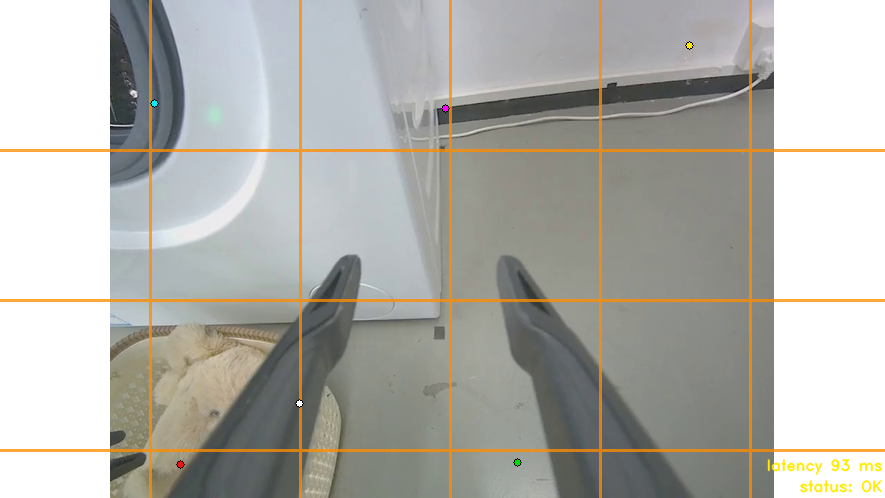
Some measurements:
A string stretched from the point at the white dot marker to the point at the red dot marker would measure 368 millimeters.
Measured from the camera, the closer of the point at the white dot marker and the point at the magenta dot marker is the point at the white dot marker.
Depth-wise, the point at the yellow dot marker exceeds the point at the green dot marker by 287 millimeters.
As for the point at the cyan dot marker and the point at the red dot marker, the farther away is the point at the red dot marker.
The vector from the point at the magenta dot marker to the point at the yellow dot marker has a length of 513 millimeters.
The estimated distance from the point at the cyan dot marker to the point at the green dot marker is 504 millimeters.
